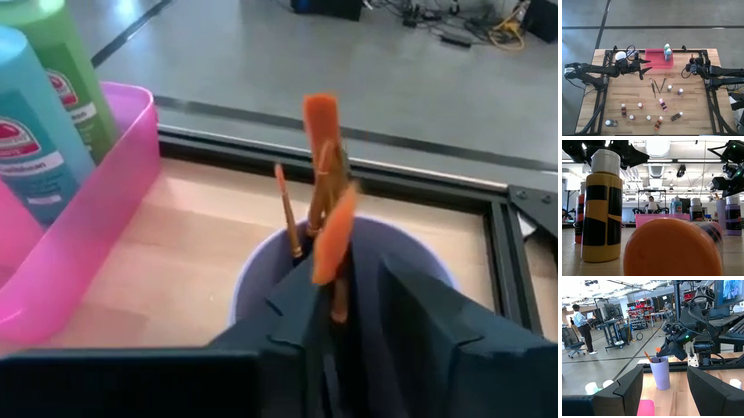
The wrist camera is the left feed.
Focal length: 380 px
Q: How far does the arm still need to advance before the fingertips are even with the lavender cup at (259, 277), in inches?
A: around 0.7 in
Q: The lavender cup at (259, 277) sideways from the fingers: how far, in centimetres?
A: 3.3 cm left
